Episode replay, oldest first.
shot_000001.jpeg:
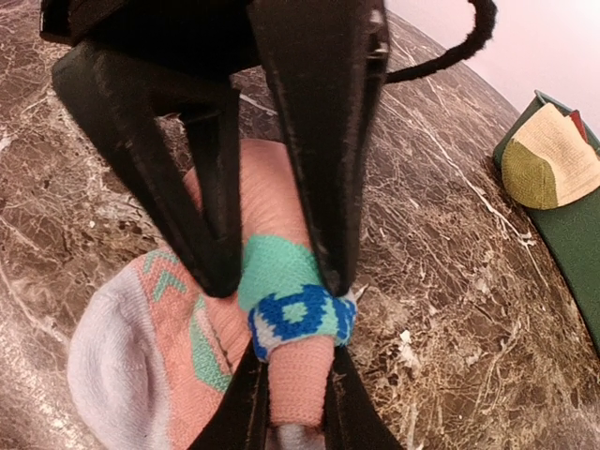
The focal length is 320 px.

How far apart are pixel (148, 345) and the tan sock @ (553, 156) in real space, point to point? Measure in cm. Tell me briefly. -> Looks like 29.8 centimeters.
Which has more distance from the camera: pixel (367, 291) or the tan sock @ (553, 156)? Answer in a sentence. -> The tan sock @ (553, 156) is more distant.
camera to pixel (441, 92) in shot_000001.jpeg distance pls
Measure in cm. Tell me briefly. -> Roughly 32.2 centimeters from the viewpoint.
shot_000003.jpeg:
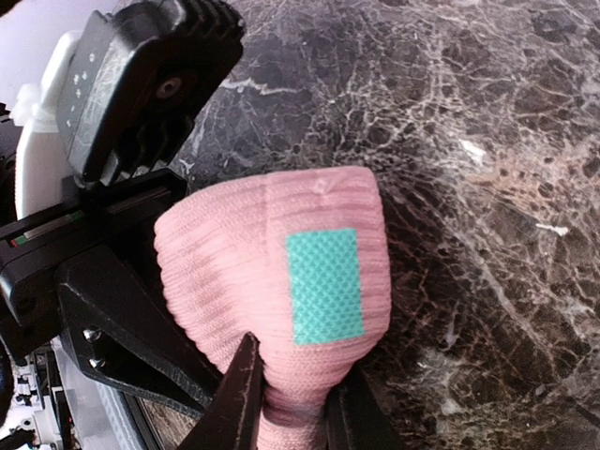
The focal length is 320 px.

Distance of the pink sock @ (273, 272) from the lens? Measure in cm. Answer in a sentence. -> It's roughly 6.6 centimeters from the lens.
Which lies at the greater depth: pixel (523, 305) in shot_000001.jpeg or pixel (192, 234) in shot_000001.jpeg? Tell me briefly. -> Pixel (523, 305) in shot_000001.jpeg, by depth.
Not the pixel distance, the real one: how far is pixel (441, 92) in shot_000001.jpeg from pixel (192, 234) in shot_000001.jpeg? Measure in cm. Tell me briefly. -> 35.1 centimeters or so.
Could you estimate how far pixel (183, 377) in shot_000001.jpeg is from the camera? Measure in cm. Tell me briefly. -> Around 8.8 centimeters.
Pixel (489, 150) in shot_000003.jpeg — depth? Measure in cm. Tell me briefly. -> Depth: 7.1 centimeters.
